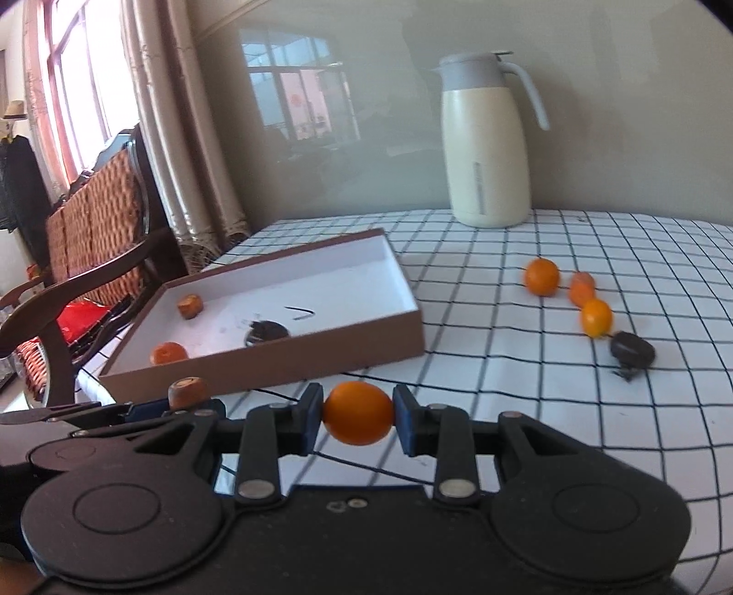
Check whether the distance from the camera to pixel (208, 193) exceeds 50 cm.

Yes.

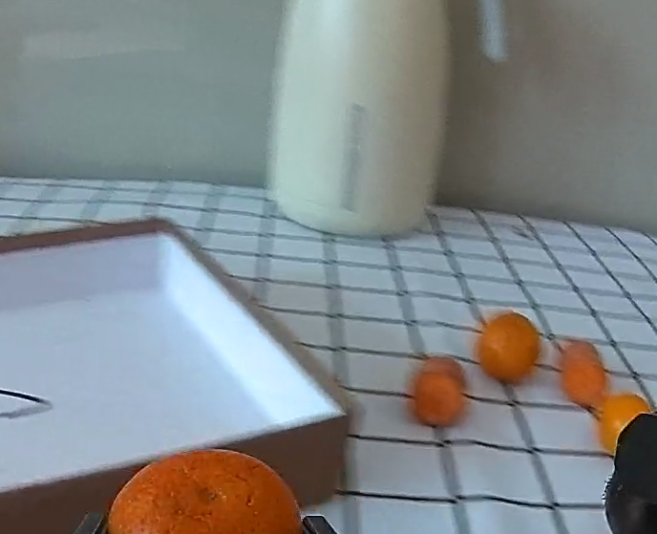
Check whether the distance from the camera to pixel (427, 73) exceeds 20 cm.

Yes.

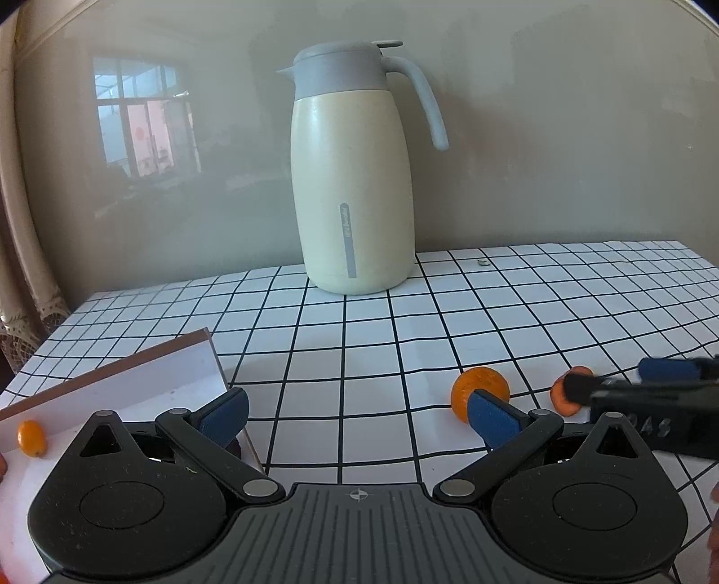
Check whether the distance from the camera to pixel (556, 226) exceeds 59 cm.

No.

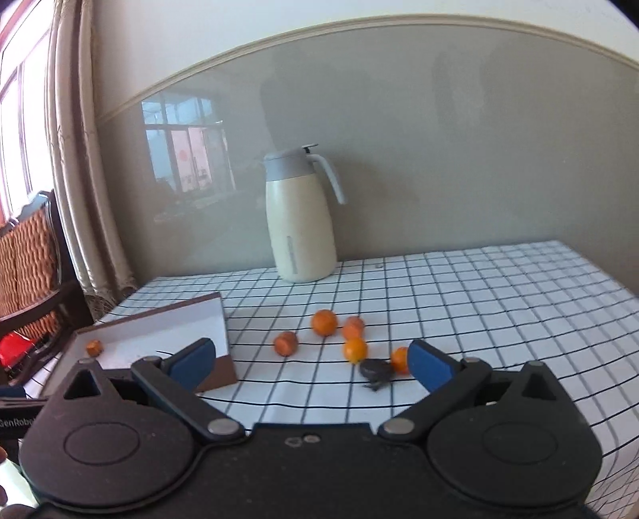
Check whether the distance from the camera to pixel (379, 198) exceeds 30 cm.

Yes.

